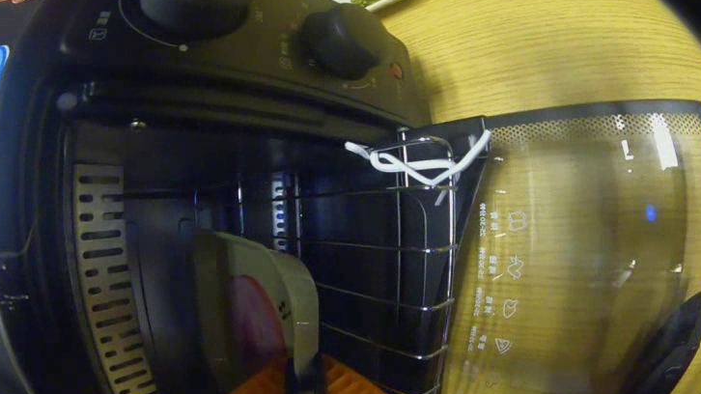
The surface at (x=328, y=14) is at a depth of 101 mm.
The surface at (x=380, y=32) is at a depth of 113 mm.
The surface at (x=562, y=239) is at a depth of 110 mm.
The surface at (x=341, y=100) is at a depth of 114 mm.
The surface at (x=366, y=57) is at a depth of 109 mm.
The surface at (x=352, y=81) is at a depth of 119 mm.
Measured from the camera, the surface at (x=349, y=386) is 100 mm away.
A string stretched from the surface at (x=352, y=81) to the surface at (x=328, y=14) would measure 34 mm.
